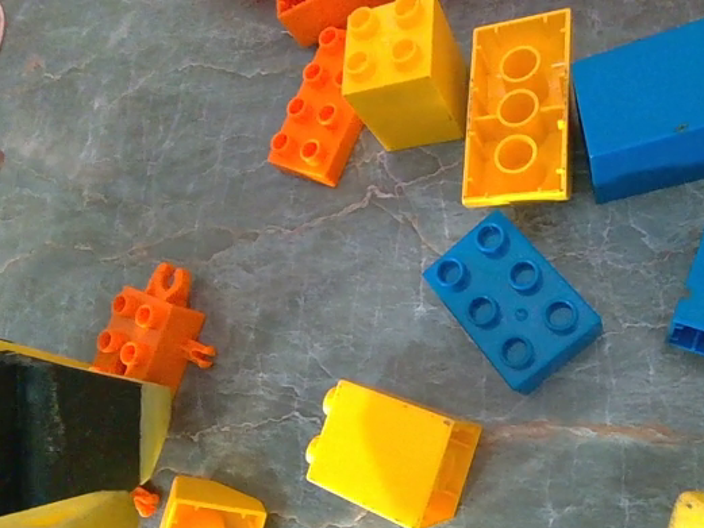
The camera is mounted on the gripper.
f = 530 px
Input: Sliding the blue brick at (x=527, y=320) straight sideways out of the frame, which way is the shorter trip, left or right?
Output: right
Input: Which way should the camera pan to push the blue brick at (x=527, y=320) out of the frame as quickly as possible: right or left?
Output: left
